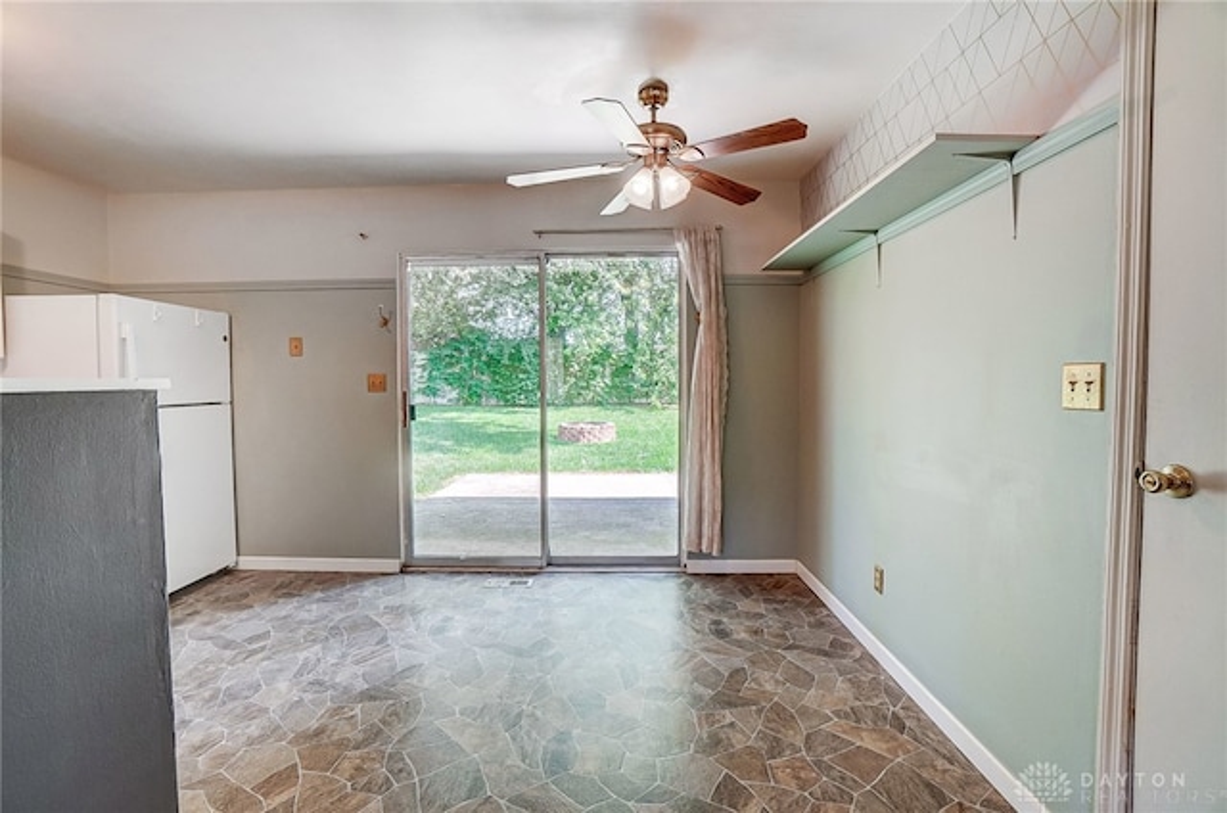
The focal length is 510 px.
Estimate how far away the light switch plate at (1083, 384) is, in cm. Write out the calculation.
Edges: (1083, 362), (1083, 410)
Real size ≈ 12.5 cm
Size in the image = 410 − 362 = 48 px
Distance = focal length × real size ÷ size in the image = 510 × 12.5 ÷ 48 = 132.8 cm
